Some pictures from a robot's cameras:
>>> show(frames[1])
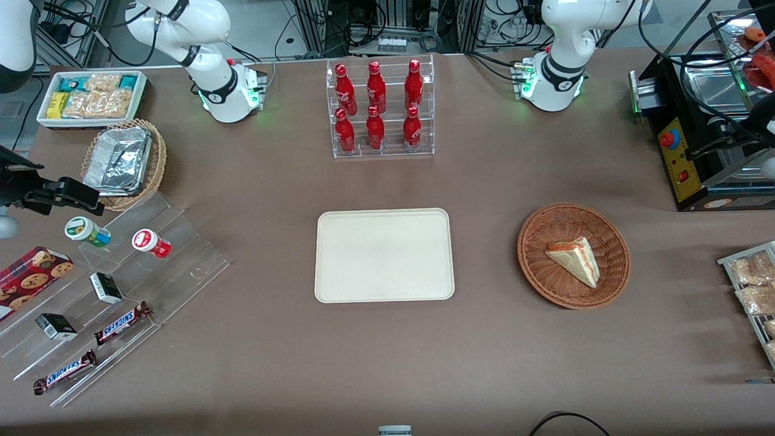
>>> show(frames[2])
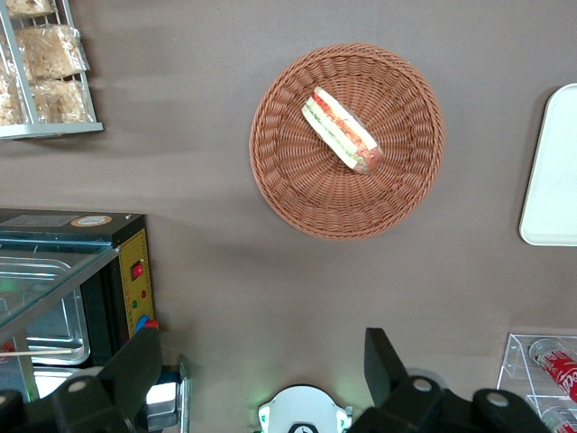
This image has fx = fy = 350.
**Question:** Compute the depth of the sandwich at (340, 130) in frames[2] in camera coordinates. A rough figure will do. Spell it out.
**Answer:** forty-eight centimetres

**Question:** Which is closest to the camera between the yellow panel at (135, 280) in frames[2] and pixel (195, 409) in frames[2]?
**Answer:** the yellow panel at (135, 280) in frames[2]

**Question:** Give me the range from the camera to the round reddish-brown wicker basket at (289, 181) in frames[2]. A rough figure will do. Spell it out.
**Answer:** fifty-nine centimetres

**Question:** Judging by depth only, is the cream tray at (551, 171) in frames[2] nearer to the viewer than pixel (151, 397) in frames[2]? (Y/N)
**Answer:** Y

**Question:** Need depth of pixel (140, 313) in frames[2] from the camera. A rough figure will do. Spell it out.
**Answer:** sixty-two centimetres

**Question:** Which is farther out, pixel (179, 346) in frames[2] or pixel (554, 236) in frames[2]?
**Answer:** pixel (179, 346) in frames[2]

